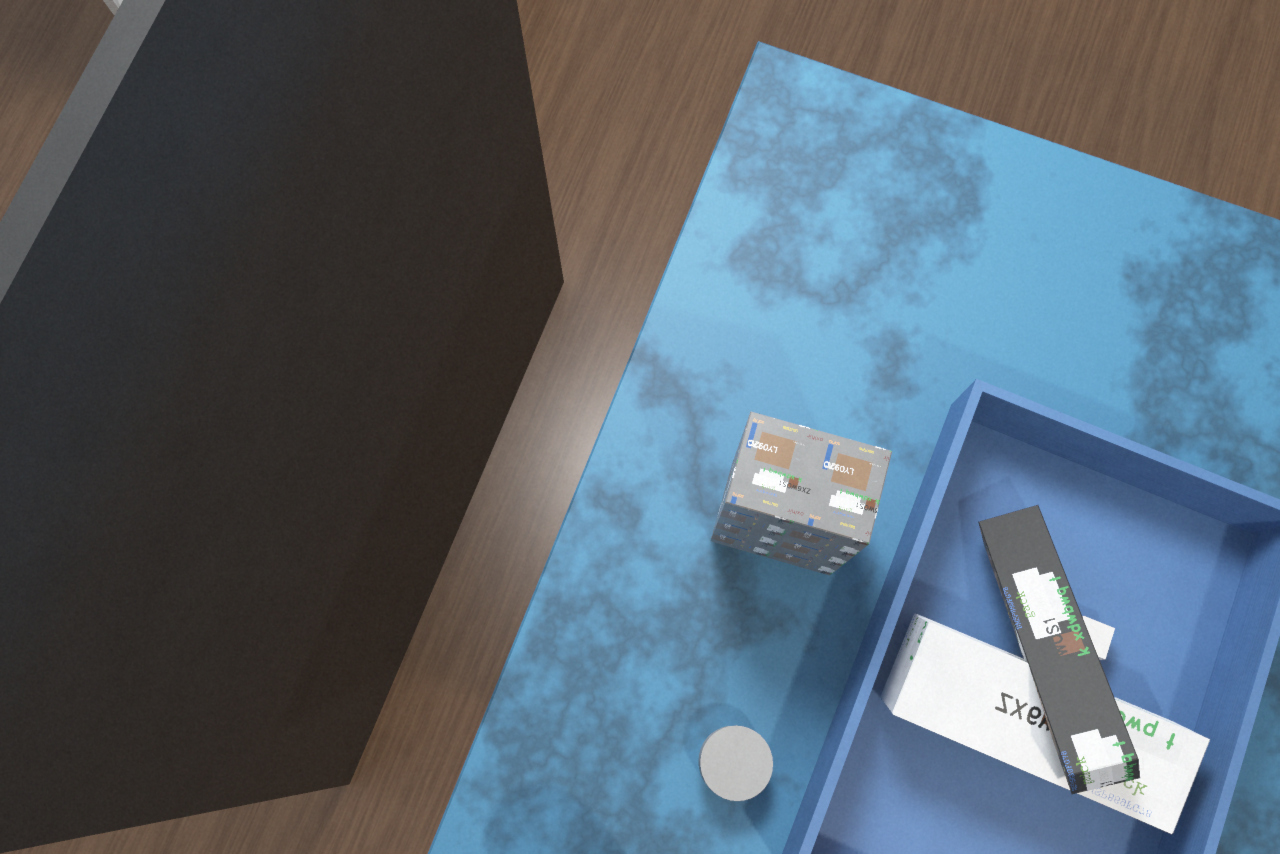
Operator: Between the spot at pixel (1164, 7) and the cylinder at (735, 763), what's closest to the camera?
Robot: The cylinder at (735, 763).
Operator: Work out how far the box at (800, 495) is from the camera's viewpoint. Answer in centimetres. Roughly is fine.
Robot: About 78 cm.
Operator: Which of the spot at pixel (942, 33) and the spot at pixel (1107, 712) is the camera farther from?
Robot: The spot at pixel (942, 33).
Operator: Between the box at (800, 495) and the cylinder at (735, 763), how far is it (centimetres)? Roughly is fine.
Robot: About 22 cm.
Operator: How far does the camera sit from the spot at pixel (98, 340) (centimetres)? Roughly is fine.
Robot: About 67 cm.
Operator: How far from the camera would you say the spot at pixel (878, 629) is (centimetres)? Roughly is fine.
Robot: About 87 cm.
